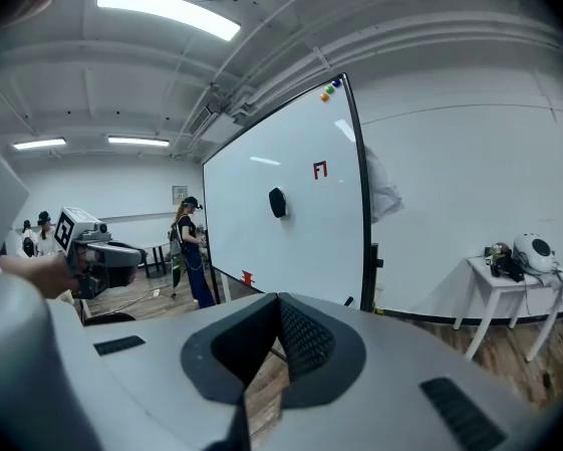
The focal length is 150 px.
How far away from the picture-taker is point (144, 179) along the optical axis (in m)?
3.207

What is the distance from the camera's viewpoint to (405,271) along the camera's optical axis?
125.6 centimetres

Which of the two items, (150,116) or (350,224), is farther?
(150,116)

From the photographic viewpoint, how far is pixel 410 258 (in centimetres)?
121.6

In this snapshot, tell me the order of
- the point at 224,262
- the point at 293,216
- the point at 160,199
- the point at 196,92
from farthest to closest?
the point at 160,199
the point at 196,92
the point at 224,262
the point at 293,216

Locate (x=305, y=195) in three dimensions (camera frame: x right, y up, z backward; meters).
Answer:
(0.089, 0.110, -0.546)

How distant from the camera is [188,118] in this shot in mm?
2048

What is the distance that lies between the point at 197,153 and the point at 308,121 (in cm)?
481.1

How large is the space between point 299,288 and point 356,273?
0.259 metres

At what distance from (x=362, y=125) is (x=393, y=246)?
4.253 ft

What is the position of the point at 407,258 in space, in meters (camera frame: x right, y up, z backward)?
(1.242, -0.329, -1.234)

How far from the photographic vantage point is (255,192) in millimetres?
730

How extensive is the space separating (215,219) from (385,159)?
64.88 inches

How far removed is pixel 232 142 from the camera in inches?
32.73

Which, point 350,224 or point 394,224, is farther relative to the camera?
point 394,224

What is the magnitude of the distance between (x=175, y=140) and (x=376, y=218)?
4.332 metres

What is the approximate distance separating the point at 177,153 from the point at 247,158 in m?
4.365

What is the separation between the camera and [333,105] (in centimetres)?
41.8

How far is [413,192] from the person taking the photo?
1127 millimetres

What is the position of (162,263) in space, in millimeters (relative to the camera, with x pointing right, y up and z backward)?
(-2950, -965, -3102)

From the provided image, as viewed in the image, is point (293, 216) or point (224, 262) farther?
point (224, 262)

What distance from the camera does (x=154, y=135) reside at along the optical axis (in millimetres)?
2534

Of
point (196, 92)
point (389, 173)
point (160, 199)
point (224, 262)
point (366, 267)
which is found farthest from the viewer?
point (160, 199)
